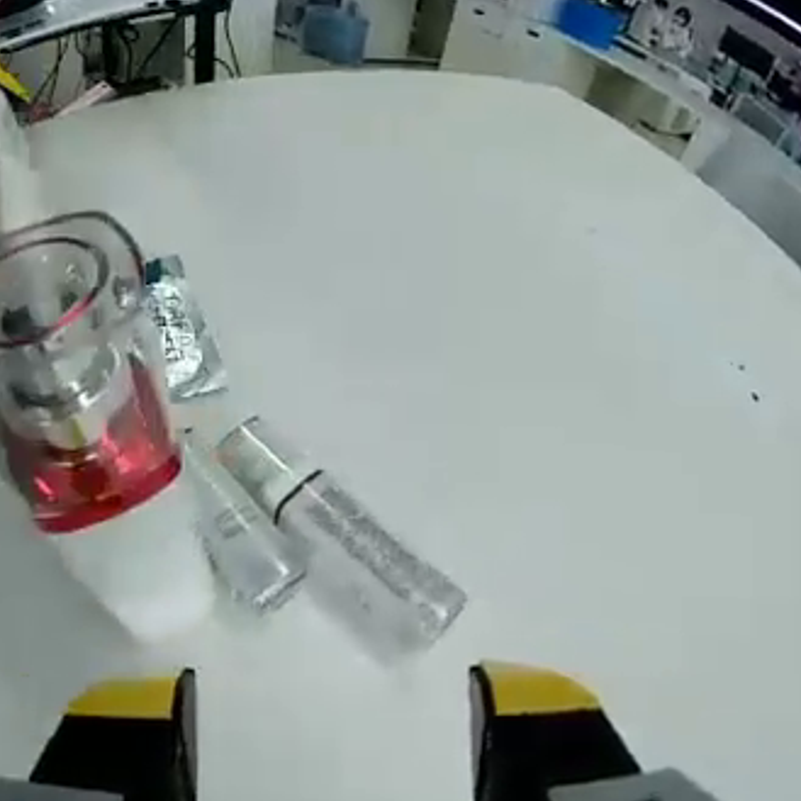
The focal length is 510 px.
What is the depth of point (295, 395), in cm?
26.9
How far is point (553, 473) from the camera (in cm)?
26.3
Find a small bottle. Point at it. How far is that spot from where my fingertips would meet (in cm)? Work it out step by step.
Where the fingertips would meet: at (378, 652), depth ≈ 12.8 cm
Small bottle: at (376, 578), depth ≈ 19.5 cm
Ahead = object depth − fingertip depth = 19.5 − 12.8 = 6.7 cm
Right of the fingertips ≈ 0.4 cm
Down from the fingertips ≈ -0.3 cm
Straight-line distance = √(ahead² + right² + down²) = √(6.7² + 0.4² + (-0.3)²) = 6.7 cm
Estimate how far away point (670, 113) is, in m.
2.92
